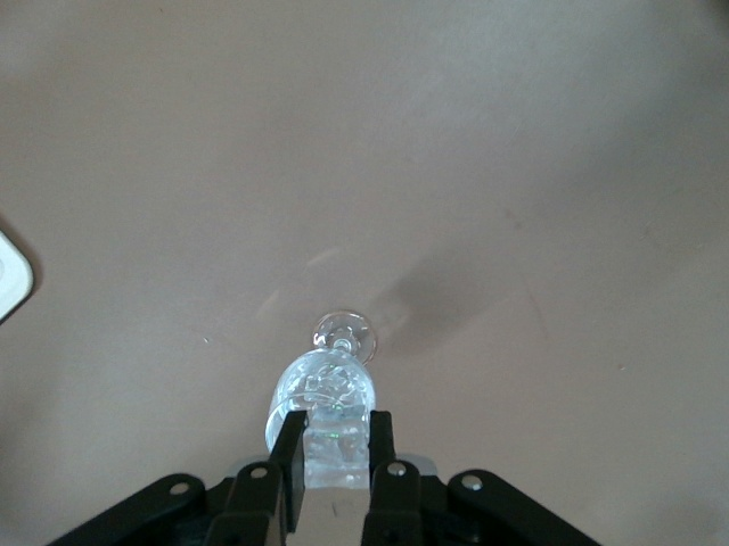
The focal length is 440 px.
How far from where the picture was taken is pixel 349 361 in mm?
186

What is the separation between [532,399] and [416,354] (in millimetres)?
137

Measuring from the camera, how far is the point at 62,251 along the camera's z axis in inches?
18.90

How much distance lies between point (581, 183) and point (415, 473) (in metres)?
0.407

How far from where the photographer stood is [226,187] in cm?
45.8

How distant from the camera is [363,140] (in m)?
0.443

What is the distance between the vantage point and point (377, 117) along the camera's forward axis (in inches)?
17.26

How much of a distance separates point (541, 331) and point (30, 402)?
1.939ft

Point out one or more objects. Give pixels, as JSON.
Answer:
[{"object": "clear ice cube", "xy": [340, 452]}, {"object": "glass", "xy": [326, 394]}]

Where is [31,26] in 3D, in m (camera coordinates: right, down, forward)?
(-0.338, -0.250, 0.441)

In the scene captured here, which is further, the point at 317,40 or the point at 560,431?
the point at 560,431

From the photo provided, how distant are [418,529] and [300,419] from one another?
0.071 meters

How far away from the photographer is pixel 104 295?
486 mm

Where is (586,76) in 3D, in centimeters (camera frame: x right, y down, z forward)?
(21.1, -19.1, 42.0)

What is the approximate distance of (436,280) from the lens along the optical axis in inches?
18.25

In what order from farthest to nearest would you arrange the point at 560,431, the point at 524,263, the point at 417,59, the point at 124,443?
the point at 124,443, the point at 560,431, the point at 524,263, the point at 417,59

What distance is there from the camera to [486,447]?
1.616 feet

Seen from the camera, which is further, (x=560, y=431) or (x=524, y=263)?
(x=560, y=431)
